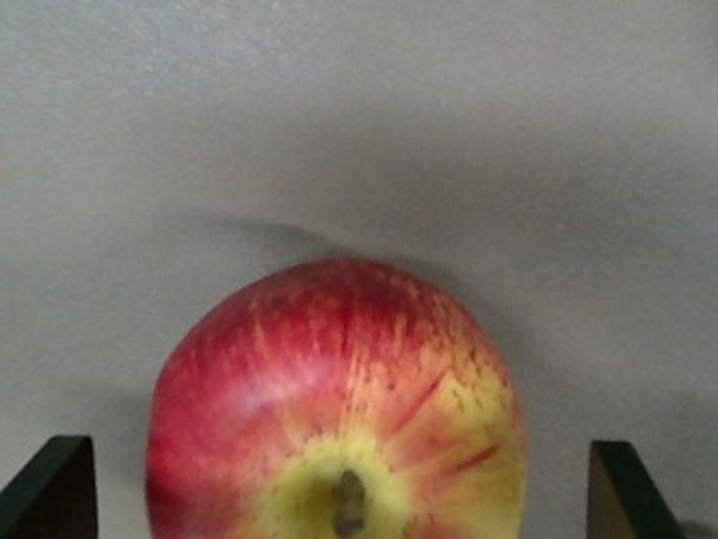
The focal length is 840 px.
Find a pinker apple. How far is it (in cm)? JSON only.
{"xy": [336, 451], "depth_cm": 14.0}
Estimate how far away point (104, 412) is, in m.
0.20
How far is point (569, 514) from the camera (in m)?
0.21
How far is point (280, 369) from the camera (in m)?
0.14
